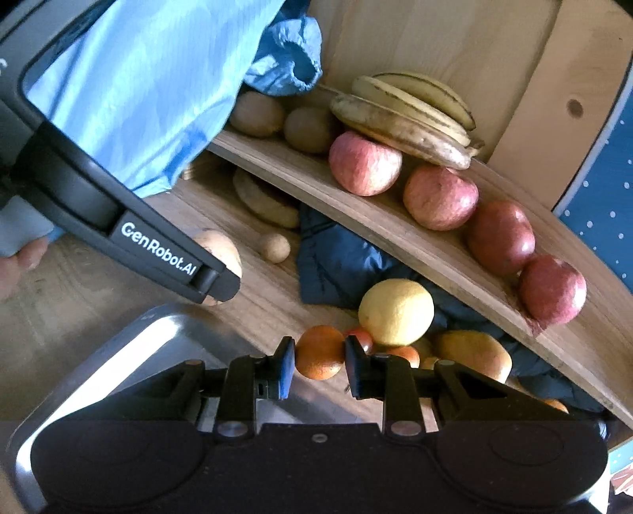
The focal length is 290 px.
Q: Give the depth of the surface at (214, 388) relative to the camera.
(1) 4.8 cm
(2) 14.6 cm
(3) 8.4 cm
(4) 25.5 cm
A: (3)
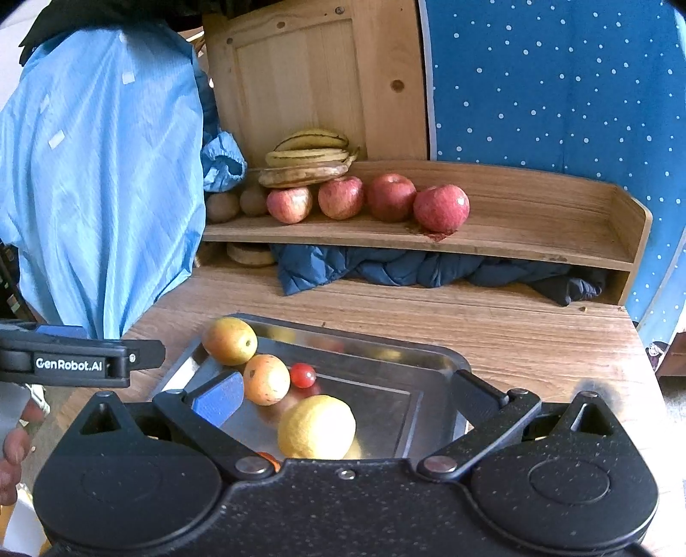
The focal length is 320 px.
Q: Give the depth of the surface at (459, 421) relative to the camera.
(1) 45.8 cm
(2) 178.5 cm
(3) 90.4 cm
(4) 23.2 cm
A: (4)
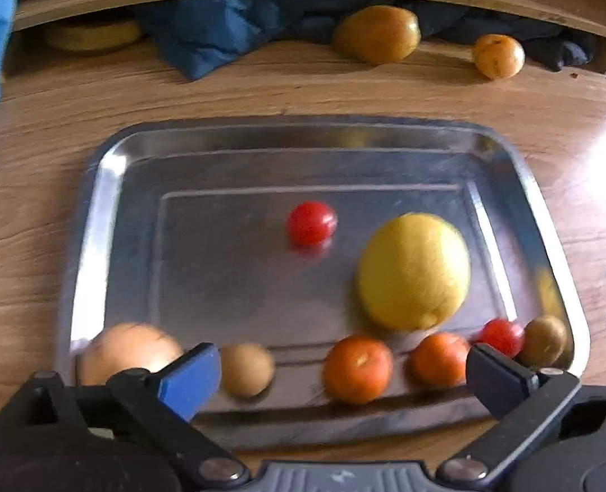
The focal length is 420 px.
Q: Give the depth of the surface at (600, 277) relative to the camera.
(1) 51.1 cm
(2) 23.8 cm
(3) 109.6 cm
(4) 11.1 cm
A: (2)
